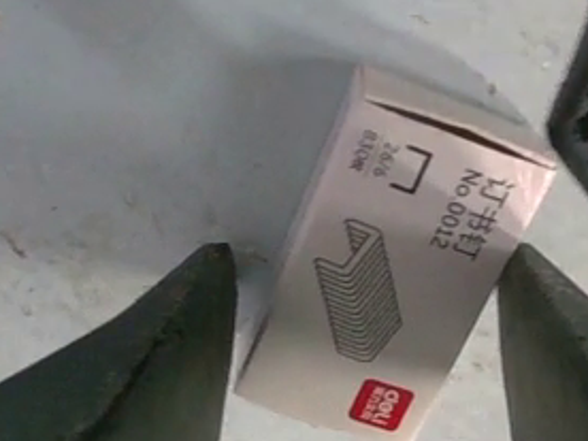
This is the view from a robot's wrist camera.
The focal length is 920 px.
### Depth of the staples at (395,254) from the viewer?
approx. 0.133 m

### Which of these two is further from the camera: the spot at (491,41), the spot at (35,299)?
the spot at (35,299)

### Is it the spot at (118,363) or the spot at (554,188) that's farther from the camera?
the spot at (554,188)

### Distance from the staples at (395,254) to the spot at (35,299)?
approx. 0.065 m

